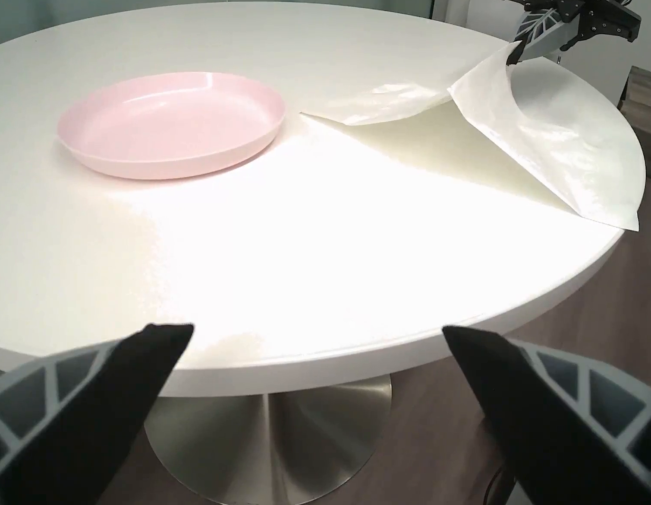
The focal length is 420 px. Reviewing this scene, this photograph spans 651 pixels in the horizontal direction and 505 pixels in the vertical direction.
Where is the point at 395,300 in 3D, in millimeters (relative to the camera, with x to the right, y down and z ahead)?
(36, 24, 211)

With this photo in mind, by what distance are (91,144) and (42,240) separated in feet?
0.398

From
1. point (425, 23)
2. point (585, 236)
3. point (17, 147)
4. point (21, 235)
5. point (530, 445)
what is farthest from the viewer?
point (425, 23)

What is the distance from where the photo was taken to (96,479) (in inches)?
3.10

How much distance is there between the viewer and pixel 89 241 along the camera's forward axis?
231 mm

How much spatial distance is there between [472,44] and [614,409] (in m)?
0.696

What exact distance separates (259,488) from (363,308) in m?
0.772

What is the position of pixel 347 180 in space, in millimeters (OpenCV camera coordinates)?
(16, -50, 295)

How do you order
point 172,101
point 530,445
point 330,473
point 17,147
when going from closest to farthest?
1. point 530,445
2. point 17,147
3. point 172,101
4. point 330,473

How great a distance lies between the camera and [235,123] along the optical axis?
356mm

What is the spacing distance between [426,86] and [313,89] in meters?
0.130

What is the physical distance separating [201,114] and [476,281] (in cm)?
28.0

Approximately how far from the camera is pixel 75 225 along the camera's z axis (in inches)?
9.52

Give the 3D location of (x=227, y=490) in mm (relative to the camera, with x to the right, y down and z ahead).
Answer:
(-192, 474, 811)

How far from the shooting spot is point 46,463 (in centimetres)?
6.6

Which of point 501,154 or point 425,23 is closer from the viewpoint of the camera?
point 501,154

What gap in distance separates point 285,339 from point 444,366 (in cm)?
98.4

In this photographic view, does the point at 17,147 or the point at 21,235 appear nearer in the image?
the point at 21,235

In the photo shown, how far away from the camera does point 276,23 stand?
67.3 centimetres

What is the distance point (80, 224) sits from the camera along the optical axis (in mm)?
242

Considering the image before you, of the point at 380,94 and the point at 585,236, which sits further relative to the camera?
the point at 380,94

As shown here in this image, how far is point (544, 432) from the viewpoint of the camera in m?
0.073

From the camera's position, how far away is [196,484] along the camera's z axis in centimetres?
81.5
